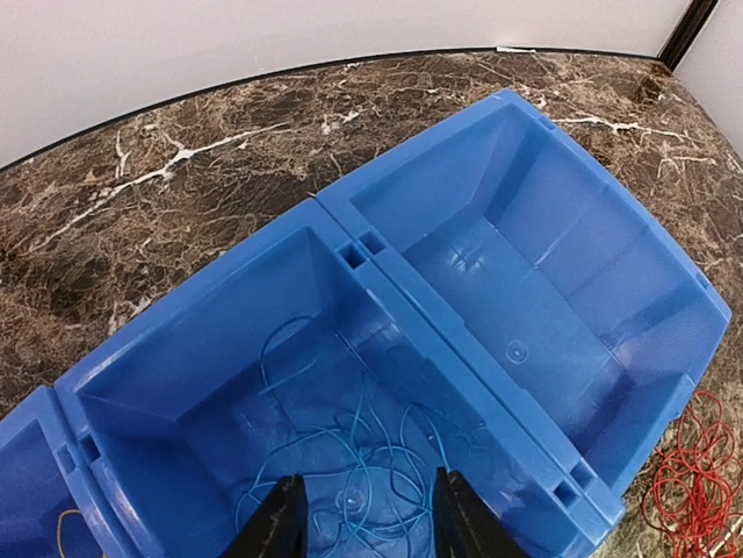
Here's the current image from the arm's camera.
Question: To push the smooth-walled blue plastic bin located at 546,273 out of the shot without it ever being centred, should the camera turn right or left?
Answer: left

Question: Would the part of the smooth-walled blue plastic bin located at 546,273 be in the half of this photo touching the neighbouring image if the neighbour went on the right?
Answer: yes

